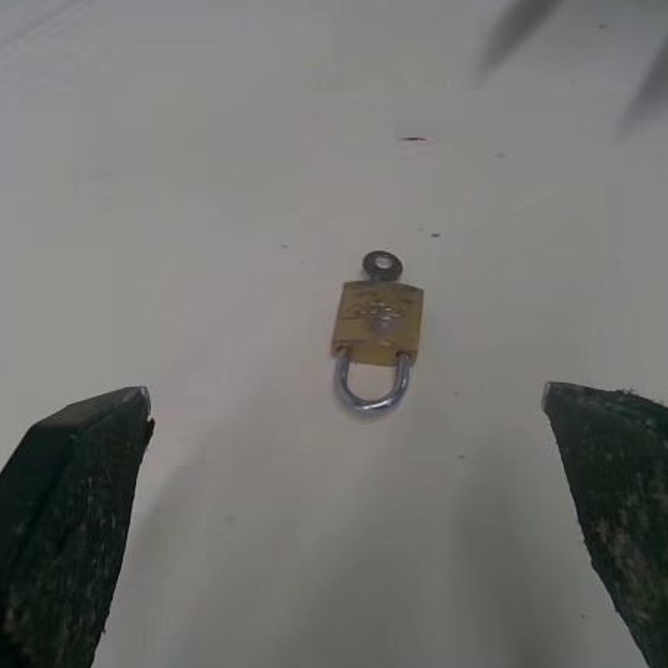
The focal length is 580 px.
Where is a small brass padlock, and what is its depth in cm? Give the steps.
Location: (377, 333)
Edges: (335, 323), (418, 341)
Apparent span = √((418 − 335)² + (341 − 323)²) = 85 px
Real span ≈ 2.3 cm
Distance = focal length × real span ÷ apparent span = 580 × 2.3 ÷ 85 = 15.7 cm
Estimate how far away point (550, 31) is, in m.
0.234
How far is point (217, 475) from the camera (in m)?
0.137
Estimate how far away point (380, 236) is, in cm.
17.8
